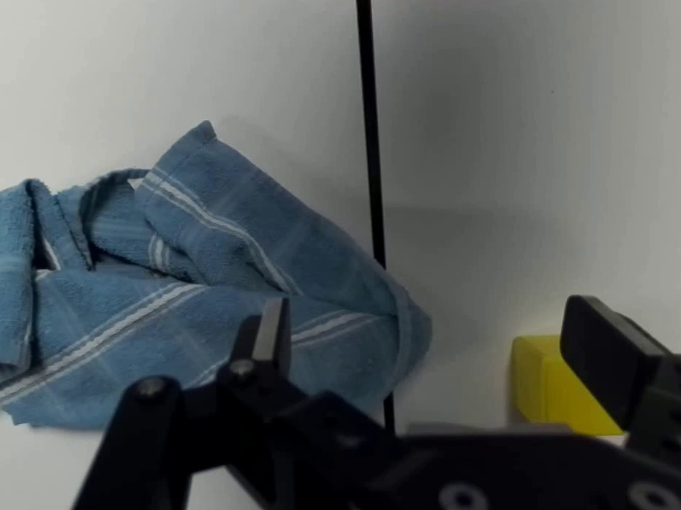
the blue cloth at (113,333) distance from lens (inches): 11.8
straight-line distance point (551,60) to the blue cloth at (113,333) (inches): 13.0
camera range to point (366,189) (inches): 13.5
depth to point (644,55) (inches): 13.1
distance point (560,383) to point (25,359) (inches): 12.6
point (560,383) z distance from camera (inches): 11.7
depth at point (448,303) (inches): 13.7
